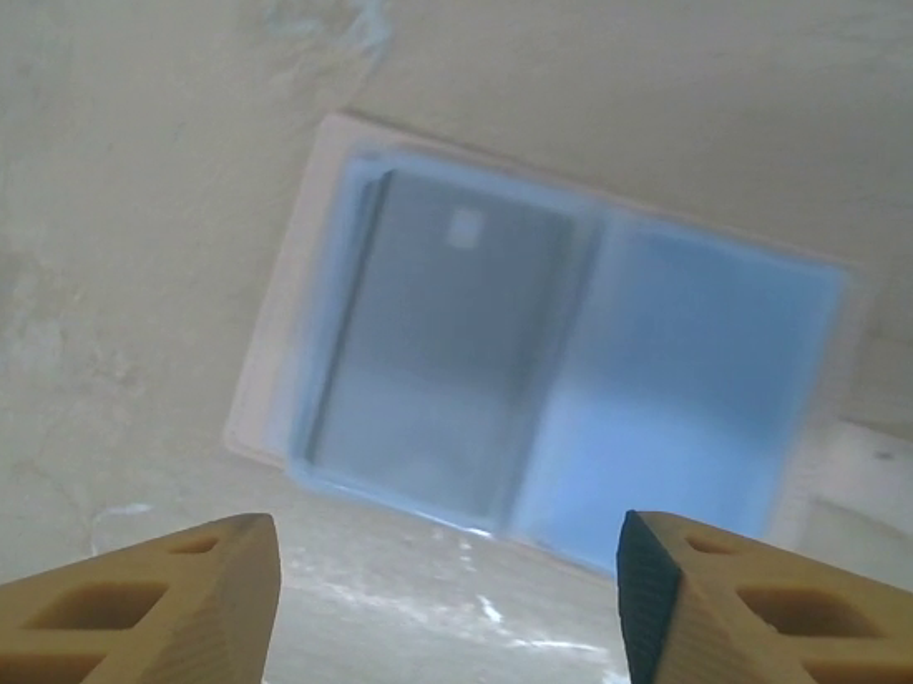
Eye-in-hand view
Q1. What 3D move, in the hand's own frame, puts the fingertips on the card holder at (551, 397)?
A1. Right 27 mm, down 31 mm, forward 82 mm

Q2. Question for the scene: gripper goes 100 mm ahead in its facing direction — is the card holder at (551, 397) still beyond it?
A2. No

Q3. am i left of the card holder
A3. Yes

